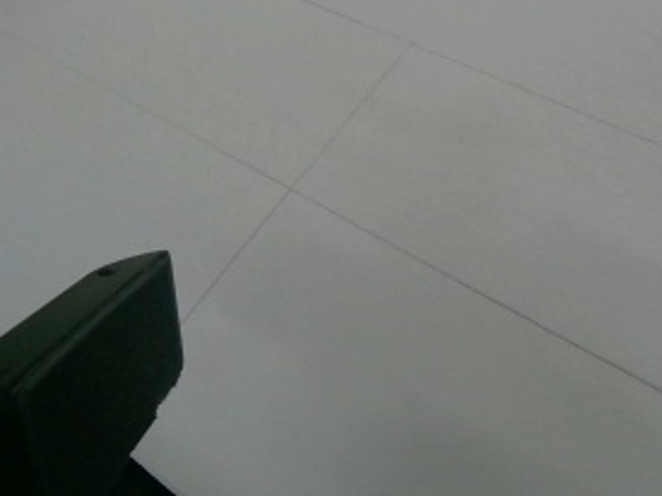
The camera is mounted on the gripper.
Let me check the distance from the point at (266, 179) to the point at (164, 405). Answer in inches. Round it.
Roughly 4 in.
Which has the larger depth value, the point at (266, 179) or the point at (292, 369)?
The point at (266, 179) lies farther out.
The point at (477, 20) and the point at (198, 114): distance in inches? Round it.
About 5 in, straight-line.
